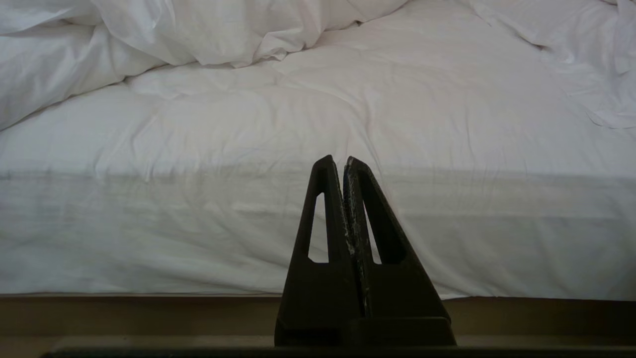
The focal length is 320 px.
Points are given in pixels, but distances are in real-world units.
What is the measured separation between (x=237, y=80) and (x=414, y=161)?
1.055 ft

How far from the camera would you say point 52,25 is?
17.43 inches

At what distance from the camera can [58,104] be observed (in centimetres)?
45.8

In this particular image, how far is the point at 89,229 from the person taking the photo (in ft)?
1.434

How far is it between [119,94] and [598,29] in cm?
77.2

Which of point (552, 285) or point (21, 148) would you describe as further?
point (552, 285)

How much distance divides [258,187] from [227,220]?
63 millimetres

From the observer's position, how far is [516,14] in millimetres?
723

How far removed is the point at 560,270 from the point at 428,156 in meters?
0.269

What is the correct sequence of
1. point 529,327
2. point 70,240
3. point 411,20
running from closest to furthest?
point 70,240, point 529,327, point 411,20

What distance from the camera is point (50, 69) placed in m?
0.432

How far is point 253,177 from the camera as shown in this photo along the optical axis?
15.69 inches

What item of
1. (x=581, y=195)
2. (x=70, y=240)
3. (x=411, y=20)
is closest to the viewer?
(x=581, y=195)

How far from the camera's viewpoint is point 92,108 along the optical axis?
454mm

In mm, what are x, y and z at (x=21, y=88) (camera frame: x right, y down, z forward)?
(-385, -119, 414)

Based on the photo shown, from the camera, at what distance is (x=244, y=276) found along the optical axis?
0.465 meters

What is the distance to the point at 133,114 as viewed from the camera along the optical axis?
1.470ft

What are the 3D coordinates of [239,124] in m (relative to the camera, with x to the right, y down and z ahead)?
(-0.103, -0.073, 0.420)

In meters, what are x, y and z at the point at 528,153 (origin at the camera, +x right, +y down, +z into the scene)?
(0.265, -0.034, 0.401)

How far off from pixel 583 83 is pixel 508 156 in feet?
0.759

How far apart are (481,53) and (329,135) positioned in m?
0.422

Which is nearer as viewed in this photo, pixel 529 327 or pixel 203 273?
pixel 203 273

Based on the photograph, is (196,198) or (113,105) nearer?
(196,198)
